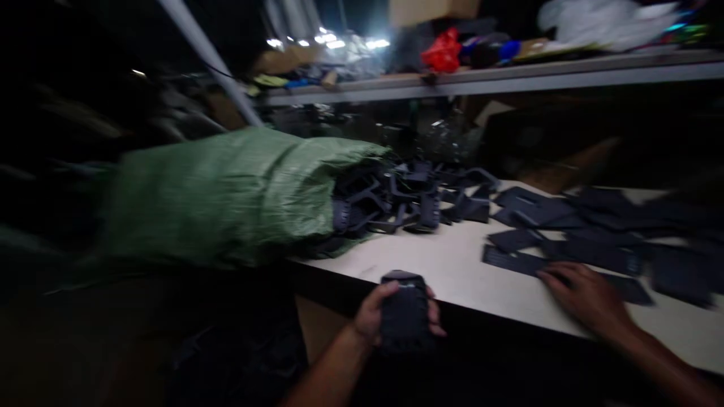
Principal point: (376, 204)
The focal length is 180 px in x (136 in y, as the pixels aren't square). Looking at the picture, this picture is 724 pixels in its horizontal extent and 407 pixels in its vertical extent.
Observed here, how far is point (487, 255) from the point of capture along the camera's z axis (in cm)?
46.3

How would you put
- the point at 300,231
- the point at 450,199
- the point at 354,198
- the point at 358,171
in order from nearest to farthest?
the point at 300,231 < the point at 354,198 < the point at 358,171 < the point at 450,199

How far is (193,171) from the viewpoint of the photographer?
1.617ft

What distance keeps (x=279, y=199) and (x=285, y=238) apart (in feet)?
0.36

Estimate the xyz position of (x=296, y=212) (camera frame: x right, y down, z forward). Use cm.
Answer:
(-17.6, 2.4, 39.5)

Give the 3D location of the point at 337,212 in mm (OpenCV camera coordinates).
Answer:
(-102, 30, 474)

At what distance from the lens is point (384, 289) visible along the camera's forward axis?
26.2cm

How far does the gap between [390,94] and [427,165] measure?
0.30m

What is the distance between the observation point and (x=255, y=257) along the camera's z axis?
421 mm

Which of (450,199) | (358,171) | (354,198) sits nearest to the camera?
(354,198)

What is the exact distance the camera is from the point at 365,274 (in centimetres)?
44.6

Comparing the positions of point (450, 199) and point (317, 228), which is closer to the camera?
point (317, 228)

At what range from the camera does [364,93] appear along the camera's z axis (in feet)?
1.56

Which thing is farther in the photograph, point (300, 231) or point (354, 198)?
point (354, 198)

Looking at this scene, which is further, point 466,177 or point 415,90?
point 466,177

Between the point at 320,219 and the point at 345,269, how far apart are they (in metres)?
0.19

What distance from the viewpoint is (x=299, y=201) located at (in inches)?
15.85

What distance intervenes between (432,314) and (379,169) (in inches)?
19.60

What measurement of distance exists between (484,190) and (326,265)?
589 mm

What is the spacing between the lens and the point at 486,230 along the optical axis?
0.52 meters

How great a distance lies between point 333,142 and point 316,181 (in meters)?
0.17

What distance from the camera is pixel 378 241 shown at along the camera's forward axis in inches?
20.97

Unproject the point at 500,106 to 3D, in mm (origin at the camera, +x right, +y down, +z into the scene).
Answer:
(847, -889, 1231)
